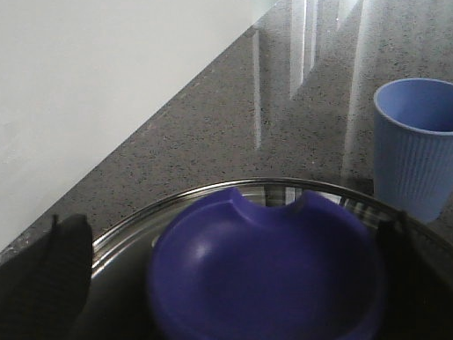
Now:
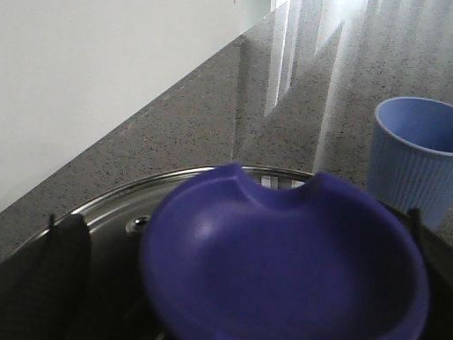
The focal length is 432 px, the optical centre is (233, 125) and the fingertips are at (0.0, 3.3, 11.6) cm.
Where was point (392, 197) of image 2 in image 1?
[397, 178]
